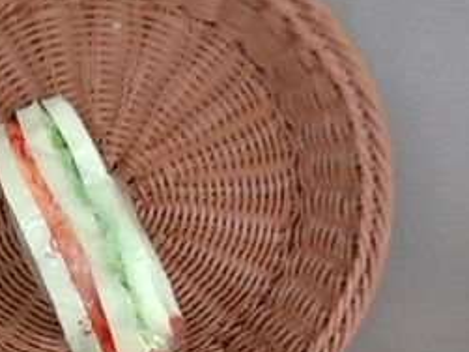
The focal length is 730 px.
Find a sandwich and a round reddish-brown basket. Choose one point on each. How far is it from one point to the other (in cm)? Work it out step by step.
Sandwich: at (98, 268), depth ~ 32.3 cm
Round reddish-brown basket: at (223, 94), depth ~ 38.9 cm
Offset across the image ~ 10.9 cm
Depth offset = 38.9 - 32.3 = 6.6 cm
Straight-line distance = sqrt(offset across the image**2 + depth offset**2) = sqrt(10.9**2 + 6.6**2) = 12.7 cm
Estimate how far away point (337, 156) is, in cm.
37.0
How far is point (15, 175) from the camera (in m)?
0.359
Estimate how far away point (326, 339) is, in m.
0.374
